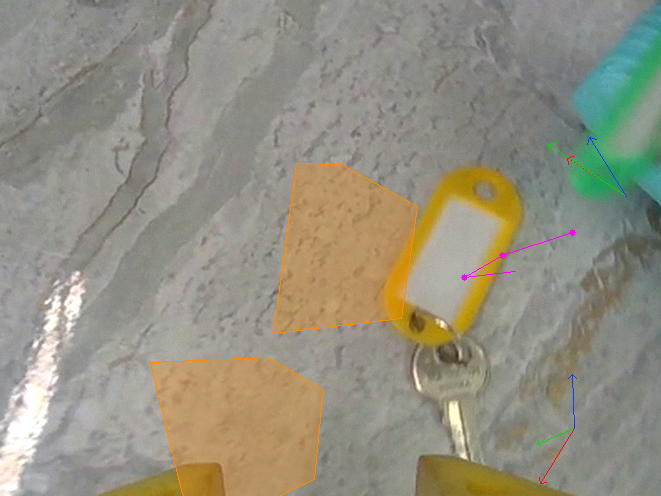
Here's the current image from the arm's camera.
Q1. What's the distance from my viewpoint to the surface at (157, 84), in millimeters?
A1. 171 millimeters

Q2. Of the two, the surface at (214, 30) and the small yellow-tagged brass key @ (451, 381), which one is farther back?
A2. the surface at (214, 30)

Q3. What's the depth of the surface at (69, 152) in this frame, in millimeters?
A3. 164 millimeters

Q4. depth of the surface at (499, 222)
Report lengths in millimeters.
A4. 161 millimeters

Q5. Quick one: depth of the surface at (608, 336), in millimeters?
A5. 156 millimeters

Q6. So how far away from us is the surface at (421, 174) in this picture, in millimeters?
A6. 167 millimeters

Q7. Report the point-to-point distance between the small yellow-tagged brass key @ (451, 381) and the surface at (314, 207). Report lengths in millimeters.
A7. 53 millimeters

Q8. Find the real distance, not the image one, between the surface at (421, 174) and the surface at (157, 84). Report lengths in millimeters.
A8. 73 millimeters

